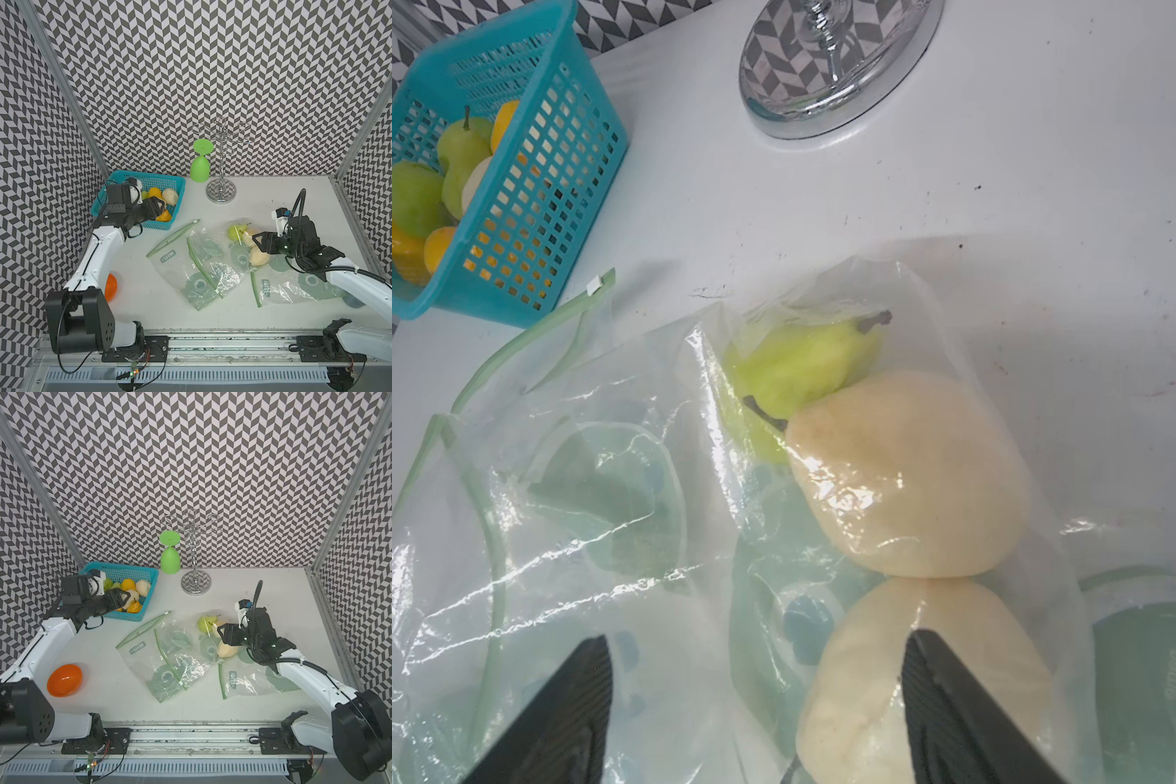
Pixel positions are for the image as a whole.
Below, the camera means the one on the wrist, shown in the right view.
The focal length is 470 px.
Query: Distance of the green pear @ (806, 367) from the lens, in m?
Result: 0.187 m.
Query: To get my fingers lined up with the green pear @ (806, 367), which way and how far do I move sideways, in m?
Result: Right by 0.030 m.
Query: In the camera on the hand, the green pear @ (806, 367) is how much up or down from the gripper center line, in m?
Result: Up by 0.008 m.
